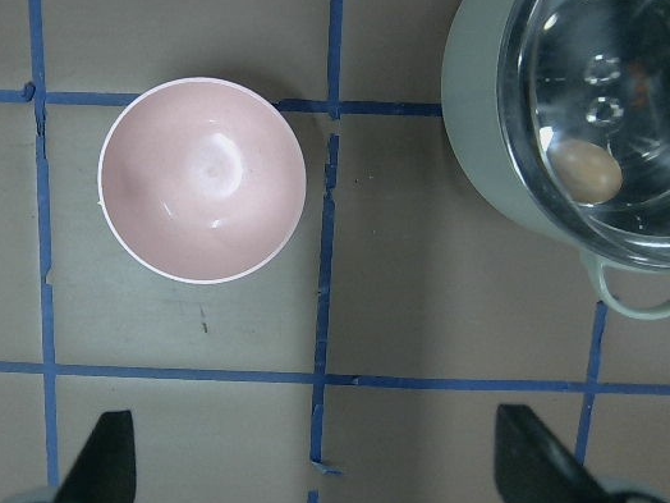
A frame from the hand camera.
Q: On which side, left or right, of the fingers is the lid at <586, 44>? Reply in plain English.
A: Hmm, right.
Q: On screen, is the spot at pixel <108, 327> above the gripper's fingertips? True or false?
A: True.
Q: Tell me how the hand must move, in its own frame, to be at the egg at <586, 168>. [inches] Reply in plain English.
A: Using the gripper's own axes, the move from the fingertips to the egg at <586, 168> is 8.5in right, 2.4in up and 10.5in forward.
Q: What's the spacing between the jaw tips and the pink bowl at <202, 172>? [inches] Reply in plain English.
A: Roughly 13.4in.
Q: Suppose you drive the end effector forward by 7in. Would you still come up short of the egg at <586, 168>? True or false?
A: True.
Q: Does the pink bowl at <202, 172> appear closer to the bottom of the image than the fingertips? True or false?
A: False.
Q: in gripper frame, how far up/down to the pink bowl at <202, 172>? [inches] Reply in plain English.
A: It's 2.2in up in the gripper's frame.
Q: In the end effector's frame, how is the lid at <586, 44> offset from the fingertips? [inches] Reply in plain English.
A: The gripper should go 8.6in right, 5.9in up and 11.1in forward.
